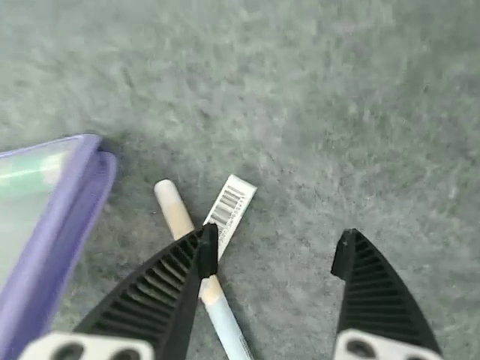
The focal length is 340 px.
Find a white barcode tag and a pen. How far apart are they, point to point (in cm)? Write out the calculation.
White barcode tag: at (229, 205), depth ≈ 17.2 cm
Pen: at (181, 217), depth ≈ 18.8 cm
Difference across the image ≈ 2.9 cm
Depth difference = 18.8 − 17.2 = 1.6 cm
Straight-line distance = √(difference across the image² + depth difference²) = √(2.9² + 1.6²) = 3.3 cm
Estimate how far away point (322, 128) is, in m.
0.180
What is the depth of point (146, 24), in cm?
20.2
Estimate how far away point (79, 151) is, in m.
0.184
